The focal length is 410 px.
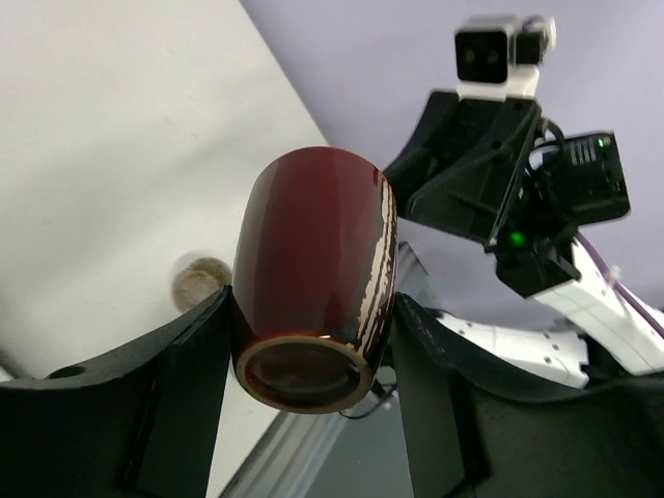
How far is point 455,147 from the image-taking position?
0.957 ft

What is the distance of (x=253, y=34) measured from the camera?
0.726 m

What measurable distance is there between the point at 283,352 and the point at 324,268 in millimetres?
27

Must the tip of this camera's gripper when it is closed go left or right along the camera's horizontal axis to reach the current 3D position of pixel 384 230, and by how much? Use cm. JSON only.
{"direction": "right", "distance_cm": 2.5}

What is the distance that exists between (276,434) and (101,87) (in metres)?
0.491

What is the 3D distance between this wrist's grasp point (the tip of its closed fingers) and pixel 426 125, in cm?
19.4

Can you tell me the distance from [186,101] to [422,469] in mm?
600

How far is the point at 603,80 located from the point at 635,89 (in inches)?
1.68

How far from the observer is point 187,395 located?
0.093 metres

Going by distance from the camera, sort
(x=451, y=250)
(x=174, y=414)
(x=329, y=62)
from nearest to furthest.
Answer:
(x=174, y=414) < (x=329, y=62) < (x=451, y=250)

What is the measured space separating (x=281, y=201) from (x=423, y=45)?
0.632 m

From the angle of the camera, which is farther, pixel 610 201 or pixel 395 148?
pixel 395 148

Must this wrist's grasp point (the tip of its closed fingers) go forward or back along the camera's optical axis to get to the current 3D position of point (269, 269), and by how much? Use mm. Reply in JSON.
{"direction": "back", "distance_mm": 28}

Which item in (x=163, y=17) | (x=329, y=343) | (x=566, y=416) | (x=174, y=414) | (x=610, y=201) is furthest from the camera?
(x=163, y=17)

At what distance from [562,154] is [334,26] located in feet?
1.756

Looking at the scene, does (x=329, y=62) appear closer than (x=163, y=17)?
No

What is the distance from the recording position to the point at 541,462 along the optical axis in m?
0.049

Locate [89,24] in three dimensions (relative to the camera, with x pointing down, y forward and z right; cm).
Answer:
(-28.8, 50.8, -30.5)

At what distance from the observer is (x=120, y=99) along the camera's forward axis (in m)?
0.510

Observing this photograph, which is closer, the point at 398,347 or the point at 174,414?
the point at 174,414

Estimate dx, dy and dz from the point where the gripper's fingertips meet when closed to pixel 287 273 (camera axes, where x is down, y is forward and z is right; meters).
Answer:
(-0.011, -0.031, -0.007)

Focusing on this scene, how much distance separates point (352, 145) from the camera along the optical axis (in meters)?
0.815

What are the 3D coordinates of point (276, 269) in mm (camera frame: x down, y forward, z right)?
(5, 120, -16)

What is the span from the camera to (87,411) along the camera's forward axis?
0.180ft

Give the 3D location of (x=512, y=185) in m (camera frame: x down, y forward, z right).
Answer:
(-0.045, 0.271, 0.122)

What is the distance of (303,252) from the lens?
0.123 metres

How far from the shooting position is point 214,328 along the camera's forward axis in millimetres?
114
